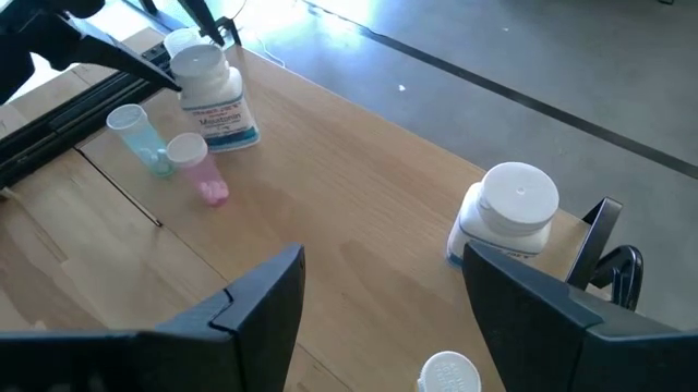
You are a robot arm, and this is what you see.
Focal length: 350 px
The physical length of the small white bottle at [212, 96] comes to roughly 8.8 cm.
